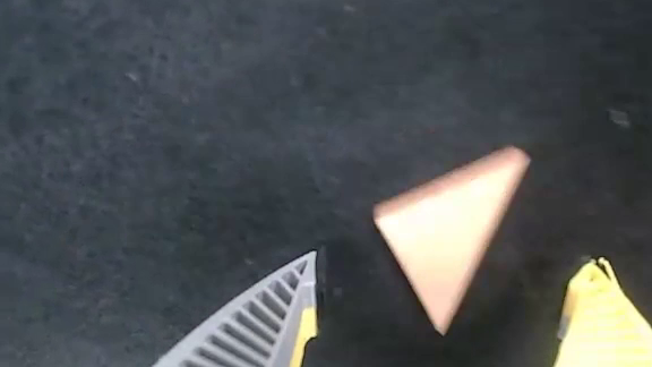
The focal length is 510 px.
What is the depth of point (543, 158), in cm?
11.9
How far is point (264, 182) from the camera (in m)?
0.120
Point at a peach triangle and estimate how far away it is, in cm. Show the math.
Position in the image: (451, 229)
Opposite edges: (392, 198), (488, 245)
Size in the image = sqrt((488 - 392)**2 + (245 - 198)**2) = 107 px
Physical size ~ 2.6 cm
Distance = focal length * physical size / size in the image = 510 * 2.6 / 107 = 12.4 cm
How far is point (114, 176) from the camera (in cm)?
11.9
